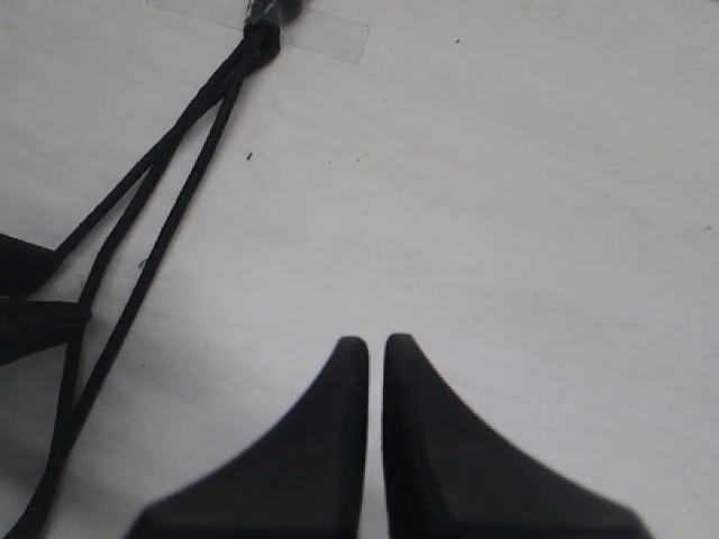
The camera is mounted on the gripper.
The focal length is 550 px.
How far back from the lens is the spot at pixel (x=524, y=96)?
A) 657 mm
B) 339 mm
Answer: B) 339 mm
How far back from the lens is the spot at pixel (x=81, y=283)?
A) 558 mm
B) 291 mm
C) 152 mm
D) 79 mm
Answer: B) 291 mm
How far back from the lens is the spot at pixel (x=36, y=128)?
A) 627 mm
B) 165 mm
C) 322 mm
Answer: C) 322 mm
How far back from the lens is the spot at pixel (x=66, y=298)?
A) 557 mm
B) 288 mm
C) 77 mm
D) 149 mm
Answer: B) 288 mm
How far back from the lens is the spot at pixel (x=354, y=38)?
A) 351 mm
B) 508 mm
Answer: A) 351 mm
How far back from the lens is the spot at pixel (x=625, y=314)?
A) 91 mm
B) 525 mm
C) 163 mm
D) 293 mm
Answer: D) 293 mm
